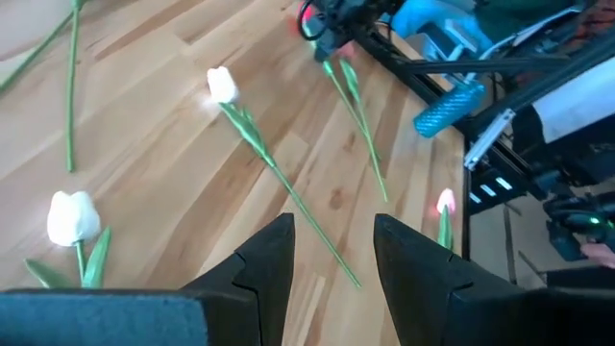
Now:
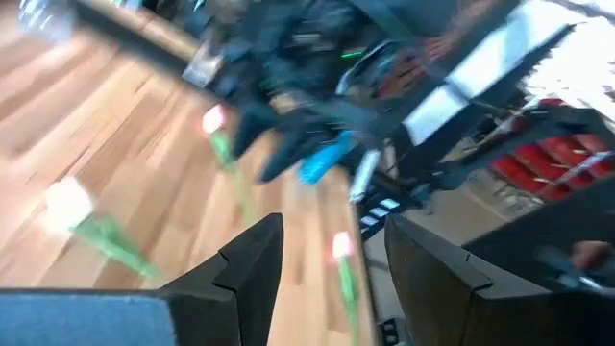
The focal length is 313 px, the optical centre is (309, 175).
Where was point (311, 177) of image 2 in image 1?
[427, 130]
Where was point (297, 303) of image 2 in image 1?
hidden
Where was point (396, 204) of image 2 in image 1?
[511, 187]
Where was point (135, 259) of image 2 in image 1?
[261, 149]
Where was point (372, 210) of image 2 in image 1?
[482, 186]
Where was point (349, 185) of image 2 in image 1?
[465, 149]
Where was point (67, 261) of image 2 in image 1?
[213, 133]
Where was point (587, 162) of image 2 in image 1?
out of view
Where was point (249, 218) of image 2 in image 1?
[361, 148]
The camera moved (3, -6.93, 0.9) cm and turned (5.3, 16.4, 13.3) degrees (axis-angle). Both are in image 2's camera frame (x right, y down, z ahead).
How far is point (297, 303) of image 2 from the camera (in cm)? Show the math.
Same point in image 1: hidden, so can't triangulate
Estimated depth ≈ 46.3 cm
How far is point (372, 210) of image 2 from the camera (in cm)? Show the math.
Same point in image 1: (482, 186)
Lens distortion: small
Without the rotation = (482, 186) rotated by (-5.3, -16.4, -13.3) degrees = (381, 186)
Parallax in y = 186 − 210 = -24 px
Pixels from centre = 186 − 175 = 11 px
Depth = (focal length × move down − pixels from centre × move ahead) ÷ parallax = (313 × (-6.93) − 11 × 0.9) ÷ (-24) = (-2169.09 − 9.9) ÷ (-24) = -2178.99 ÷ (-24) = 90.8 cm
